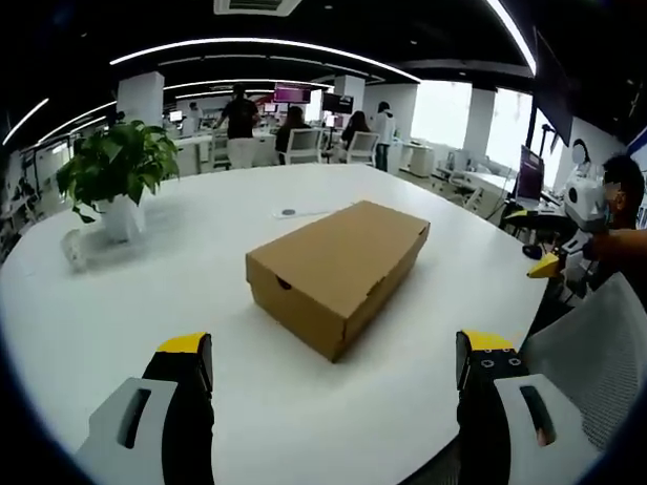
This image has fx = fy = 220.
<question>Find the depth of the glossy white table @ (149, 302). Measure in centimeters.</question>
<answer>27.8 centimeters</answer>
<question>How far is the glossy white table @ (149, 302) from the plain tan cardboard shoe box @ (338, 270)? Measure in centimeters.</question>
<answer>31.9 centimeters</answer>
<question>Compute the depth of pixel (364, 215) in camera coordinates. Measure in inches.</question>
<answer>15.5 inches</answer>
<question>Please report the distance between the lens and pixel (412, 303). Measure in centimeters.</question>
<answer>33.6 centimeters</answer>
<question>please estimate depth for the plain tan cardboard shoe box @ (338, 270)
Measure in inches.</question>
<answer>9.9 inches</answer>
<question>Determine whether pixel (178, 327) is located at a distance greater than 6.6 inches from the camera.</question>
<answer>yep</answer>
